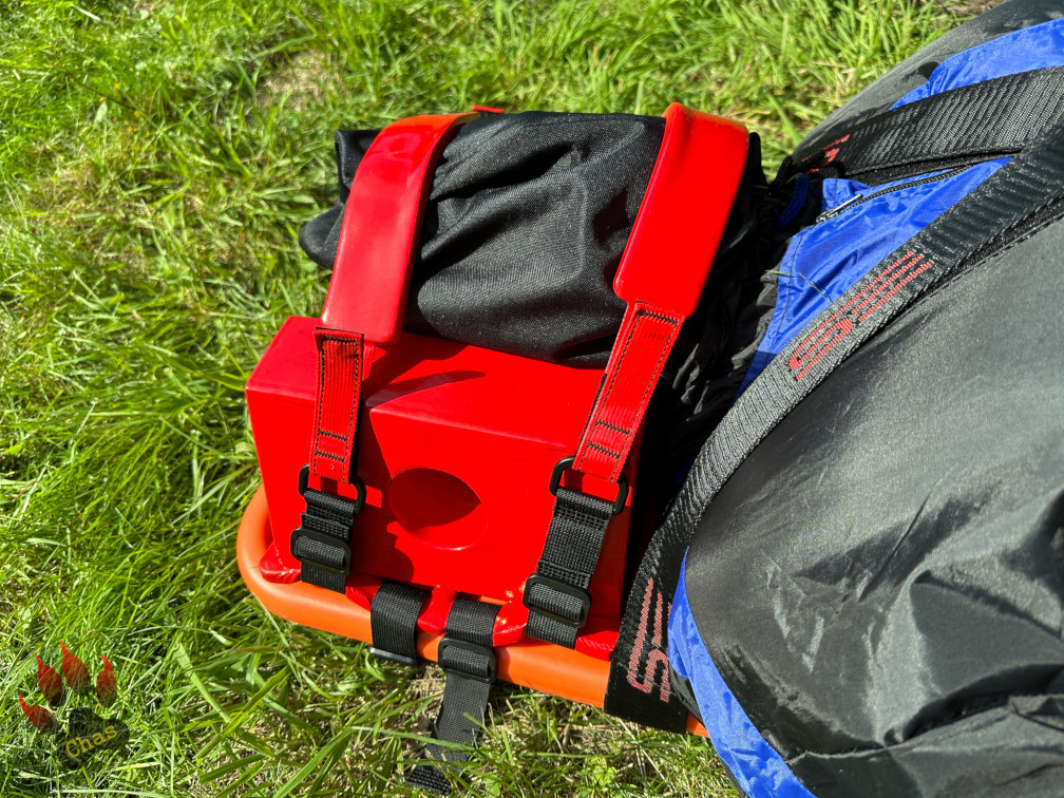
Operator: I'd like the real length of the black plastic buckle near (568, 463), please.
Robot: 4.7 cm
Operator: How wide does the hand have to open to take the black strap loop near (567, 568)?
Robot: 3.3 cm
